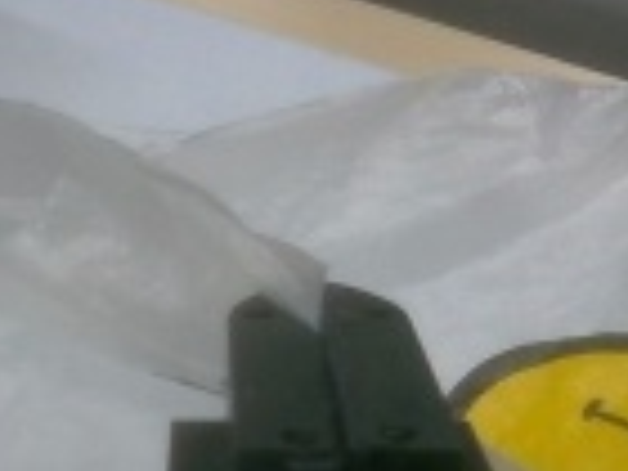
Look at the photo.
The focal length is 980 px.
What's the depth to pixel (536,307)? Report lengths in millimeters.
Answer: 249 mm
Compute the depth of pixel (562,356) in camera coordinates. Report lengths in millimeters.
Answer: 238 mm
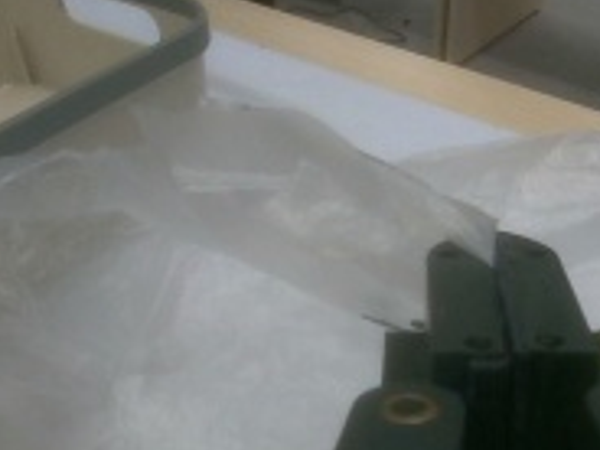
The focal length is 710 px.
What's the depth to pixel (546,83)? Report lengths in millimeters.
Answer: 1924 mm
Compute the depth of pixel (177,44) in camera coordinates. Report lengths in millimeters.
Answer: 368 mm
